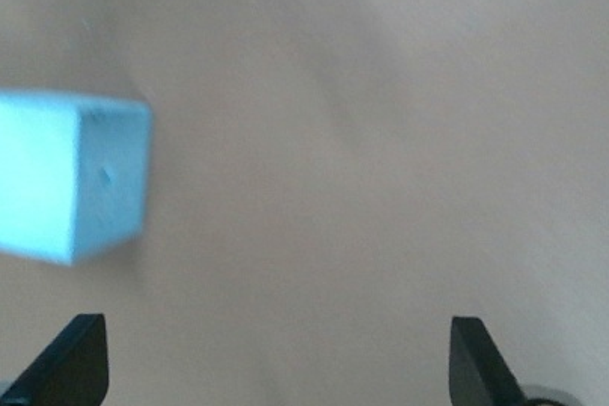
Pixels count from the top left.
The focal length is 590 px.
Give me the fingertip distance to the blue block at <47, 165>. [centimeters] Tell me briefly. Around 12.7 centimeters, I'd say.
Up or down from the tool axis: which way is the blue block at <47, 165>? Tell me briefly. The gripper should go up.
